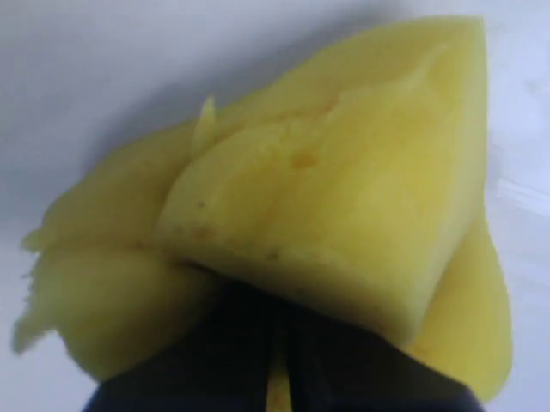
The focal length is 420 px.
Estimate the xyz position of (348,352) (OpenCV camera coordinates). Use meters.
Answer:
(0.012, 0.026, 0.068)

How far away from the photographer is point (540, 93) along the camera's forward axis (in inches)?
4.02

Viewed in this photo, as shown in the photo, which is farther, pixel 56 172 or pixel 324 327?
pixel 56 172

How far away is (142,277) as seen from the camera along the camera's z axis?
10.4 centimetres

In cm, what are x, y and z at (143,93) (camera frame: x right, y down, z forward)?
(-3.5, -2.6, 11.5)

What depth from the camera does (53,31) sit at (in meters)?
0.111

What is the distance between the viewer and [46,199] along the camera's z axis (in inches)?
5.18

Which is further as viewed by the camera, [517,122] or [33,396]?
[33,396]

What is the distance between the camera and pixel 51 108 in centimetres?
11.9

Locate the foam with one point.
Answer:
(326, 197)

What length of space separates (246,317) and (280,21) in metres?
0.070

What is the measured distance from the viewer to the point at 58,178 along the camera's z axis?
128 mm

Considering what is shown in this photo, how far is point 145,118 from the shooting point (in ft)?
0.386

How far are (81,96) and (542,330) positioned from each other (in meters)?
0.151

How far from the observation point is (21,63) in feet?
0.377

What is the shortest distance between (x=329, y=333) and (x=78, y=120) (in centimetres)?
9.1

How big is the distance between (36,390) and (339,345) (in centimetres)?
15.4

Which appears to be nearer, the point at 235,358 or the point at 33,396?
the point at 235,358
